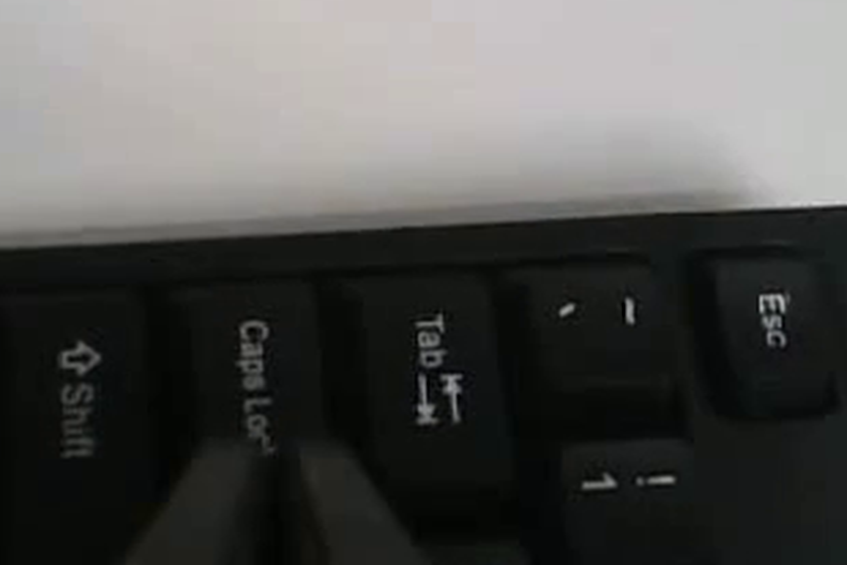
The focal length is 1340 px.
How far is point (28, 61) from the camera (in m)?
0.17
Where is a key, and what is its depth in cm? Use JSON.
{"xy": [252, 367], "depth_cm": 14.2}
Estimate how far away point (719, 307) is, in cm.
14.8
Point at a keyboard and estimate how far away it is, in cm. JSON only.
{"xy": [659, 435], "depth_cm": 14.3}
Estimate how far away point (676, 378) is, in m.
0.14
